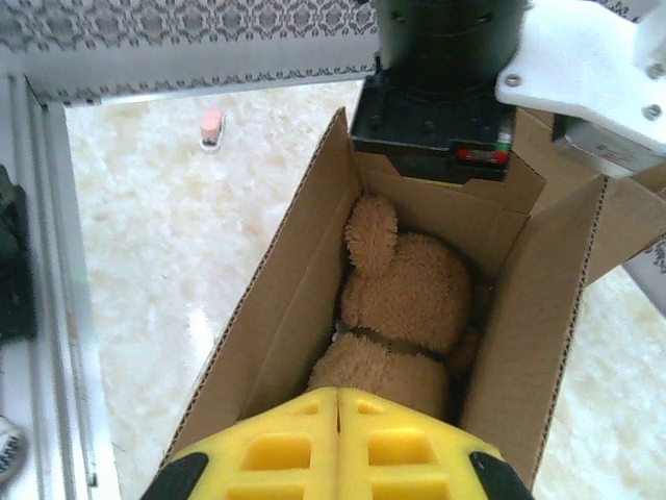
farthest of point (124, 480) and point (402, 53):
Point (124, 480)
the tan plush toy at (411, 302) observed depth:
32.0 cm
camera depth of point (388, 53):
16.3 cm
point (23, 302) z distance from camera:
41.2 cm
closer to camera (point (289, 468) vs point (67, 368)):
Point (289, 468)
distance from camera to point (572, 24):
16.4 cm
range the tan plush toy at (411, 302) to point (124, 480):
29.5 cm
